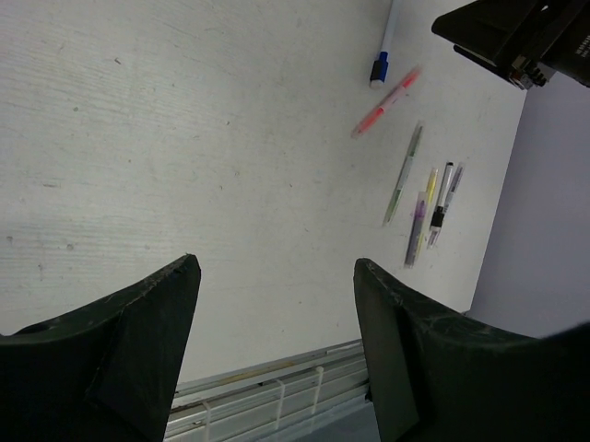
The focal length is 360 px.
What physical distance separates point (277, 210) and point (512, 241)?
2.089 ft

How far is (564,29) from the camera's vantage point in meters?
0.279

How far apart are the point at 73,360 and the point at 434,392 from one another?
0.066 m

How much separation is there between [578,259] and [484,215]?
188 millimetres

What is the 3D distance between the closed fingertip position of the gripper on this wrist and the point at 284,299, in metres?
0.263

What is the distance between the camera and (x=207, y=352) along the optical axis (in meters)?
0.352

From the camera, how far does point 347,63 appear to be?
0.383 metres

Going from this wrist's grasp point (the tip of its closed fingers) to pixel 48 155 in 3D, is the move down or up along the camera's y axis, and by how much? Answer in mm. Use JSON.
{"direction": "up", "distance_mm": 62}

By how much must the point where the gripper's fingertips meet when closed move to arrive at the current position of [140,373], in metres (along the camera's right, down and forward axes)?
(-0.033, 0.022, -0.057)

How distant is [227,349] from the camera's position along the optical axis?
367mm

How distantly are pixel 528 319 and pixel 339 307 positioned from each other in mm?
521

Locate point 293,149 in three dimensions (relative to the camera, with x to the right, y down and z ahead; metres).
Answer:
(0.006, -0.075, 0.363)

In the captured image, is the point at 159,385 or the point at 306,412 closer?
the point at 159,385

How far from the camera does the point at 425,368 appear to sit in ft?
0.232

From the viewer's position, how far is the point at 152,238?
28.9 centimetres

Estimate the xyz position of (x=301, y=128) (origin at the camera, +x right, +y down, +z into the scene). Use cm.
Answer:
(1.4, -9.6, 36.3)

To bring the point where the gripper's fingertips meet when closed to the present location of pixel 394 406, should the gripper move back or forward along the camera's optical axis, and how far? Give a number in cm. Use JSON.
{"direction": "back", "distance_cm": 5.8}

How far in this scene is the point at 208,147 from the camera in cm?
30.3

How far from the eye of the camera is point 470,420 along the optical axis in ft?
0.194

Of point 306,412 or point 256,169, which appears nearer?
point 256,169

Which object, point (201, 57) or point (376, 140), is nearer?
point (201, 57)

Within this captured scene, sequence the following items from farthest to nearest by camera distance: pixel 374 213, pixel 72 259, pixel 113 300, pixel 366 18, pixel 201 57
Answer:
1. pixel 374 213
2. pixel 366 18
3. pixel 201 57
4. pixel 72 259
5. pixel 113 300

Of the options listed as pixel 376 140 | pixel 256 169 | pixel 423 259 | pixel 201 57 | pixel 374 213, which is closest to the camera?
pixel 201 57

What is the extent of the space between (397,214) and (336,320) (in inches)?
6.81

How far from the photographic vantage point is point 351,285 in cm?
48.0

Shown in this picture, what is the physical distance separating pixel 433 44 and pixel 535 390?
1.734ft

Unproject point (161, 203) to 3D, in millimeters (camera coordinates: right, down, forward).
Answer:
(-100, -16, 287)
